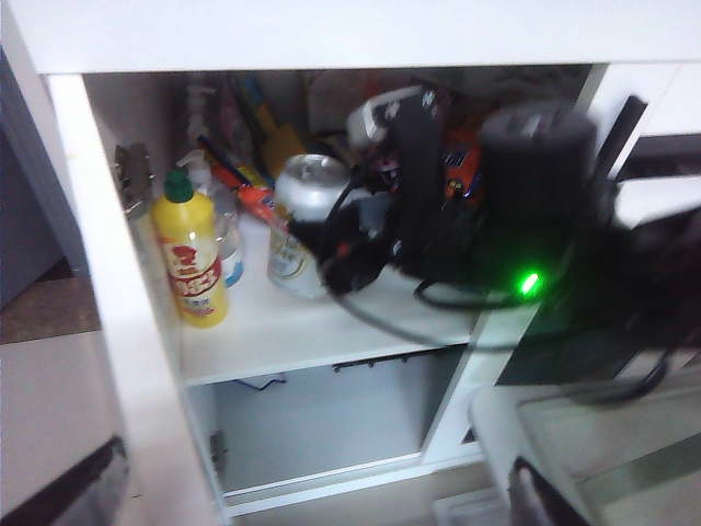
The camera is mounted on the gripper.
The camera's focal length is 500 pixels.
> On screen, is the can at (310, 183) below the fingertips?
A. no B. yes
A
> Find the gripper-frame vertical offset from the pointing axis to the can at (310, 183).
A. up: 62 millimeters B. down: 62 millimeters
B
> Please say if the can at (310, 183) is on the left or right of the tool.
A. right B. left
B
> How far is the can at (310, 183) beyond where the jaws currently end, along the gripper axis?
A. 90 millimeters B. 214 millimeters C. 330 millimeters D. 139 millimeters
C
